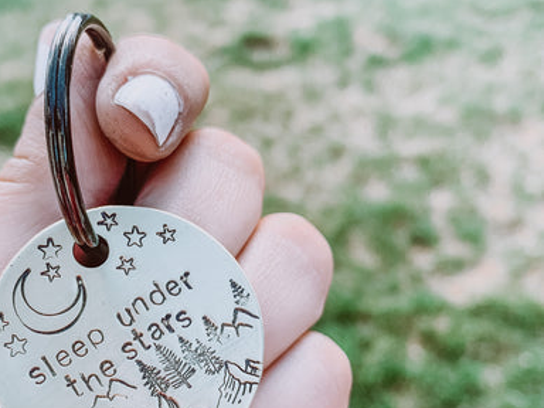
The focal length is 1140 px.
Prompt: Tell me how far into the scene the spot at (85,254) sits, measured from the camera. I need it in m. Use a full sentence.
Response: The distance from the camera to the spot at (85,254) is 0.159 m.

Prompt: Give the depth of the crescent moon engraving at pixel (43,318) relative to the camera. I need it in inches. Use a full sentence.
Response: The crescent moon engraving at pixel (43,318) sits 6.2 in from the camera.

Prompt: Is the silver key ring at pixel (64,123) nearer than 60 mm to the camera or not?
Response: no

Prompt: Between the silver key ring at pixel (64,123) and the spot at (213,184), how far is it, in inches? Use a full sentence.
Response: In the real scene, the spot at (213,184) and the silver key ring at pixel (64,123) are separated by 1.5 in, point to point.

